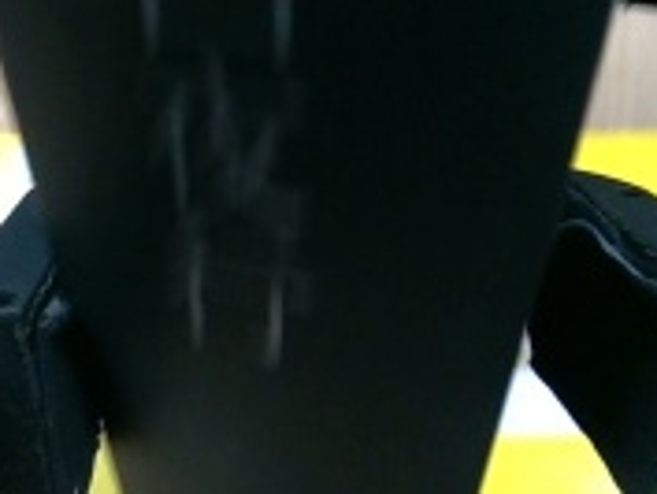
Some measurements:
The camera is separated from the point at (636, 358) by 0.085m.
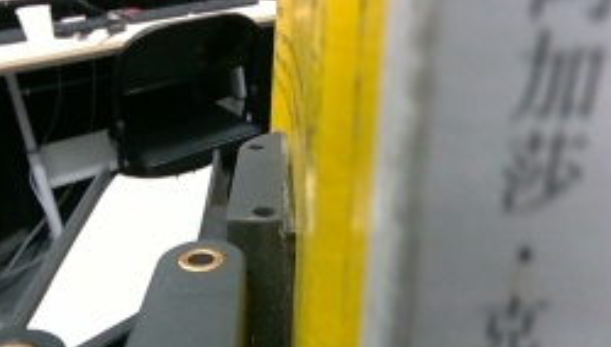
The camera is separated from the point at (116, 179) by 0.191m.
